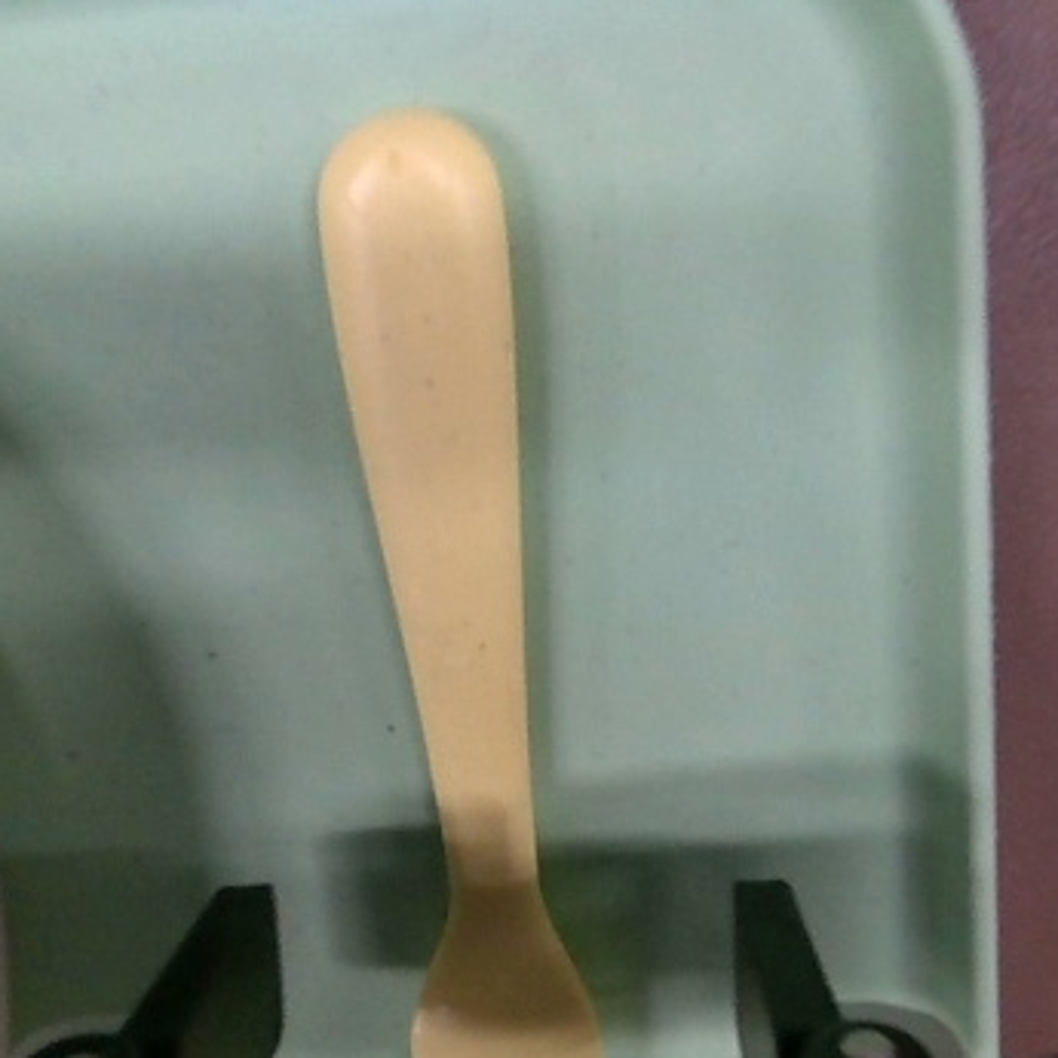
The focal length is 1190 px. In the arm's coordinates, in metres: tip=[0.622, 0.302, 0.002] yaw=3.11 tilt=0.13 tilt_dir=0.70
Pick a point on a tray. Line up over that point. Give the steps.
Tray: at (823, 225)
Spot straight below the gripper: (506, 936)
Error right in the picture ≈ 0.041 m
Error up in the picture ≈ 0.095 m
Picture right, in the arm's axes = (cos(yaw), sin(yaw)) = (cos(3.11), sin(3.11)) = (-1.000, 0.032)
Picture up, in the arm's axes = (-sin(yaw), cos(yaw)) = (-0.032, -1.000)
Move = error right × picture right + error up × picture up = 0.041 × (-1.000, 0.032) + 0.095 × (-0.032, -1.000) = (-0.044, -0.094) m
Target = tip + move = (0.622, 0.302) + (-0.044, -0.094) = (0.578, 0.208) m
Distance to move = √((-0.044)² + (-0.094)²) = 0.104 m
Lined up already (within 0.02 m)? 0.104 ≥ 0.02, so no
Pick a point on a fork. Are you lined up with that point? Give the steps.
Fork: at (458, 685)
Spot straight below the gripper: (506, 936)
Error right in the picture ≈ -0.003 m
Error up in the picture ≈ 0.040 m
Picture right, in the arm's axes = (cos(yaw), sin(yaw)) = (cos(3.11), sin(3.11)) = (-1.000, 0.032)
Picture up, in the arm's axes = (-sin(yaw), cos(yaw)) = (-0.032, -1.000)
Move = error right × picture right + error up × picture up = -0.003 × (-1.000, 0.032) + 0.040 × (-0.032, -1.000) = (0.002, -0.040) m
Target = tip + move = (0.622, 0.302) + (0.002, -0.040) = (0.624, 0.262) m
Distance to move = √(0.002² + (-0.040)²) = 0.040 m
Lined up (within 0.02 m)? 0.040 ≥ 0.02, so no
